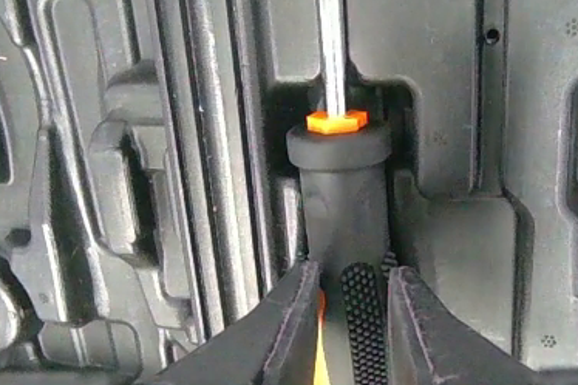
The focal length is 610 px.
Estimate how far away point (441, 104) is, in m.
0.135
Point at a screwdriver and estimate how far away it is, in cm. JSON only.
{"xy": [340, 150], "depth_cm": 13.7}
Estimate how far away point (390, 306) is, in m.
0.136
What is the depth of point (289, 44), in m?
0.141
